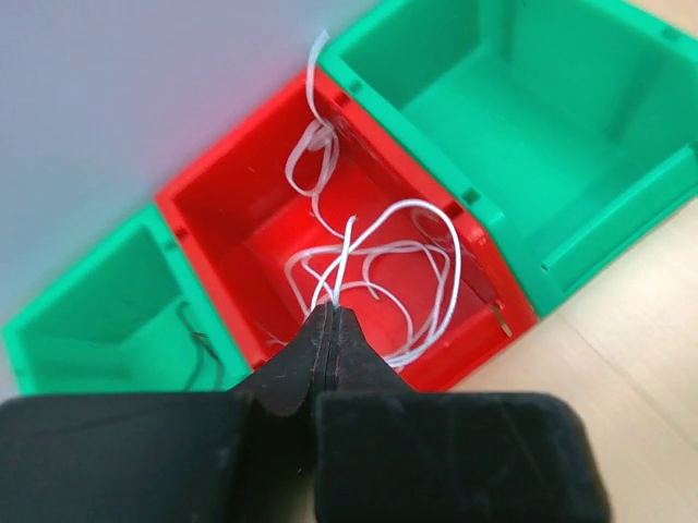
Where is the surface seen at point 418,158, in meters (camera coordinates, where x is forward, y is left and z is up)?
(0.201, -0.031, 0.051)

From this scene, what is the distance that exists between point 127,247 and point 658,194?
0.28 m

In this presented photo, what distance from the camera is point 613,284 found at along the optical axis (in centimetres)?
23.3

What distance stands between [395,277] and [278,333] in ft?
0.26

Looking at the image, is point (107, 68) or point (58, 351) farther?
point (58, 351)

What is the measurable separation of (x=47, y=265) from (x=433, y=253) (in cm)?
22.3

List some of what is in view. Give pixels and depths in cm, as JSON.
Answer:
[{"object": "red bin", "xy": [217, 206], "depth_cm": 26.0}]

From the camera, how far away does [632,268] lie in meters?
0.23

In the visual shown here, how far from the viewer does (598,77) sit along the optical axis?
22.4 cm

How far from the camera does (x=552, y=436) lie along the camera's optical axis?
3.2cm

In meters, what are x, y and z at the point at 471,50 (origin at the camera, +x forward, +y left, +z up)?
(0.291, -0.082, 0.149)

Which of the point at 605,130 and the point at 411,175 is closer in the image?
the point at 411,175

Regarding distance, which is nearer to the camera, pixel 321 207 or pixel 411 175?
pixel 411 175

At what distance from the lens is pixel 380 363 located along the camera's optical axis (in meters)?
0.09

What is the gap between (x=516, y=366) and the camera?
0.24 metres

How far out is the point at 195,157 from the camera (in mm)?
243

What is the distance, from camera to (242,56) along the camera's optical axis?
0.702 ft
